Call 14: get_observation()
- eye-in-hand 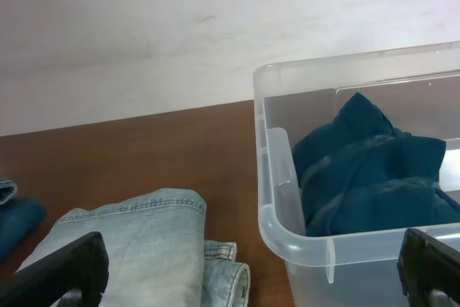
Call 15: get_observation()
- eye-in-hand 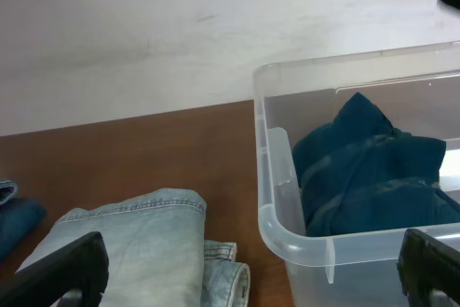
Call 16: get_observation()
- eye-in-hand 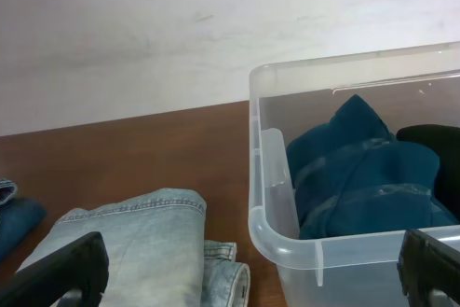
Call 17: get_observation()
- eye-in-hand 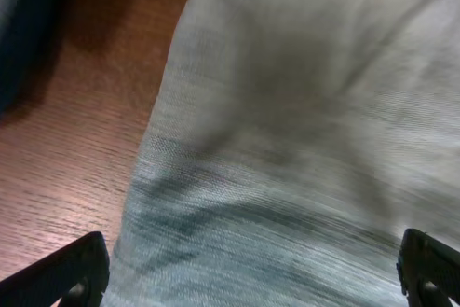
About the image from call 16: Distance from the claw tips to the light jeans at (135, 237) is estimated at 221 millimetres.
